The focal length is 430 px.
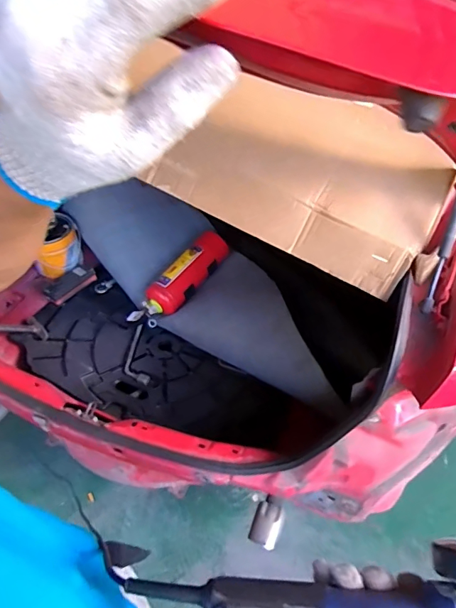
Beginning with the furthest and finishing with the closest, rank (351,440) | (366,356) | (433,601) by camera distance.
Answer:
(366,356) → (351,440) → (433,601)

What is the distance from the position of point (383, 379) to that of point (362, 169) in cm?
39.8

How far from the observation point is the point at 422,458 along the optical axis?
90.5 cm

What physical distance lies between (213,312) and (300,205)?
494 millimetres

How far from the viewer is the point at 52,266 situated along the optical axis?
58.46 inches

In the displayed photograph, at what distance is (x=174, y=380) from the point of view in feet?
4.051

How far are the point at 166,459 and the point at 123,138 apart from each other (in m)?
0.826

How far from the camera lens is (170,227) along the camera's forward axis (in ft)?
4.555

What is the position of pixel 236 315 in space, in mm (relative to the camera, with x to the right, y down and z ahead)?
(25, 29, 1175)

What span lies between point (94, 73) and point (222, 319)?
1.033 metres

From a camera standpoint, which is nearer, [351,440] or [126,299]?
[351,440]

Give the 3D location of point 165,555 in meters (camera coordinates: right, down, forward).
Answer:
(-0.194, 0.790, 1.375)

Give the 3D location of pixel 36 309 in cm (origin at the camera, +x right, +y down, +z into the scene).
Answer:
(-63.6, 1.7, 145.0)

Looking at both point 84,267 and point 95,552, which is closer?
point 95,552

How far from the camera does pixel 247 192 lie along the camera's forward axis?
0.829 metres

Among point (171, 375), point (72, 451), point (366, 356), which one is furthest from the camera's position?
point (171, 375)

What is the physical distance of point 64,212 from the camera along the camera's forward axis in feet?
4.895

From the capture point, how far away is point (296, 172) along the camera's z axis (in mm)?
812

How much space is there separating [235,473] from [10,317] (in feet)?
3.056

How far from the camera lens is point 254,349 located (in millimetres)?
1137

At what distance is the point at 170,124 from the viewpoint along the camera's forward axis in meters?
0.207

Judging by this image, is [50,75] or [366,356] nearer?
[50,75]

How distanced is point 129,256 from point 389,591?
1.262 meters
